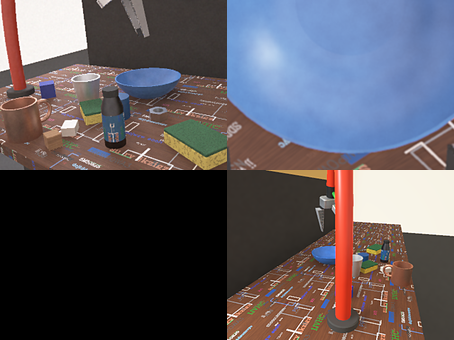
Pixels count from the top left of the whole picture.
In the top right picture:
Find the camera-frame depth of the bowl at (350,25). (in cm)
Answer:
27.4 centimeters.
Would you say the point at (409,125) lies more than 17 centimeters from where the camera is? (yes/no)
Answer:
Yes.
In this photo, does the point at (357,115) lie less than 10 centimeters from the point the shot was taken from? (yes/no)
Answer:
No.
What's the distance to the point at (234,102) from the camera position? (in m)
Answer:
0.256 meters.
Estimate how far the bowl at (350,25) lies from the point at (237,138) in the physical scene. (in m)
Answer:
0.155 meters.
